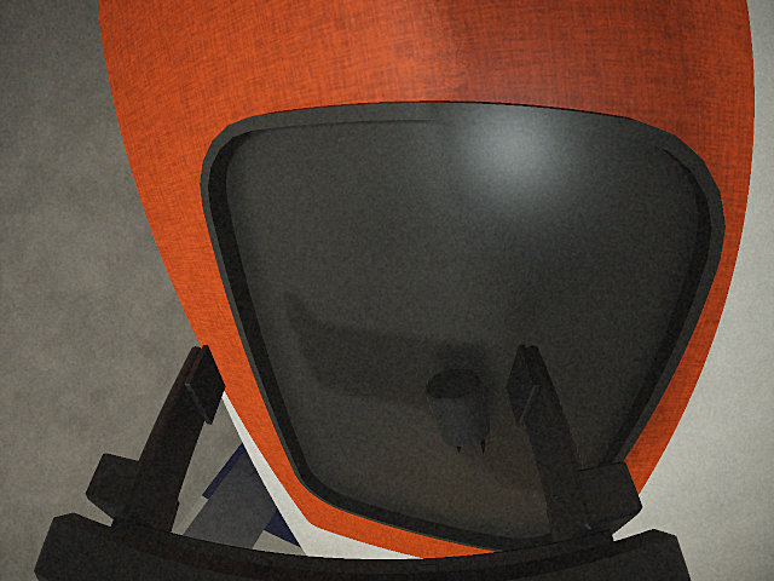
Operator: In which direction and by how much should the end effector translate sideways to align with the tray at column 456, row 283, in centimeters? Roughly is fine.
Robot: My estimate is 4 cm to the right.
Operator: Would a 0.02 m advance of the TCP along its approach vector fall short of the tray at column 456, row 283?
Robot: Yes.
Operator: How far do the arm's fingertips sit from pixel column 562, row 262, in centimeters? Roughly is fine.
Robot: Distance is 8 cm.
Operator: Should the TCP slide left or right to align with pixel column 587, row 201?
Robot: I'd say right.
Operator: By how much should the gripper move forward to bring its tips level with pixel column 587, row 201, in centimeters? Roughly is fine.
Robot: Roughly 2 cm ahead of the tips.
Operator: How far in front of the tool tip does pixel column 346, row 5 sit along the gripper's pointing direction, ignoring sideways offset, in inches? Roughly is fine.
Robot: I'd say 2 in.
